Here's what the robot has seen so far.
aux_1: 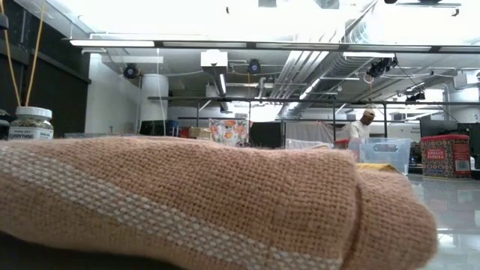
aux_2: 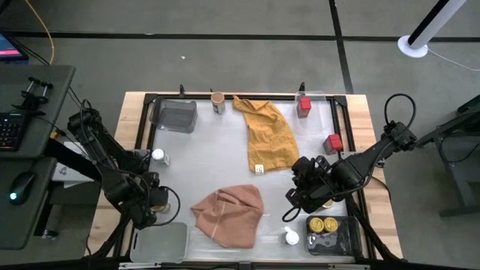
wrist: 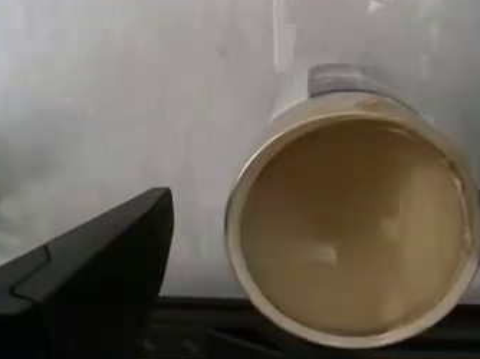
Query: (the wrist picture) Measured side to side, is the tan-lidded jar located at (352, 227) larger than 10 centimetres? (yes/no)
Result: no
